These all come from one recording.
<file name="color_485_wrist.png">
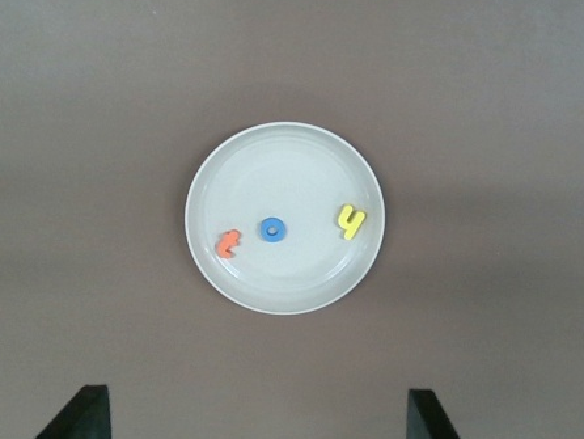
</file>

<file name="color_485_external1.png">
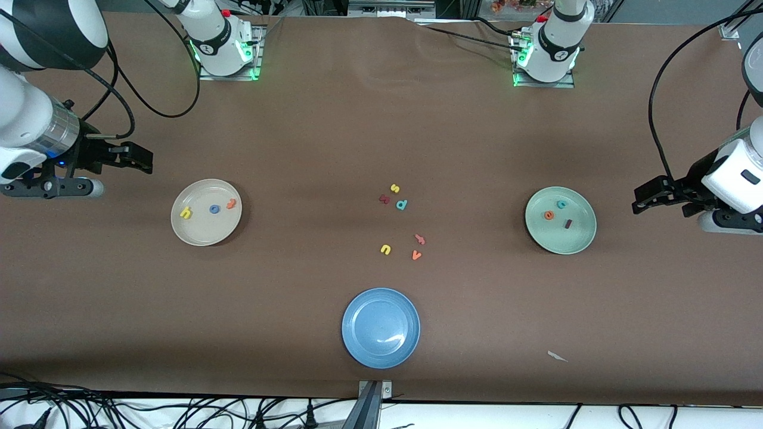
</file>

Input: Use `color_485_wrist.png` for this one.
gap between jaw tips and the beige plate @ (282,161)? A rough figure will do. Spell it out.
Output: fourteen inches
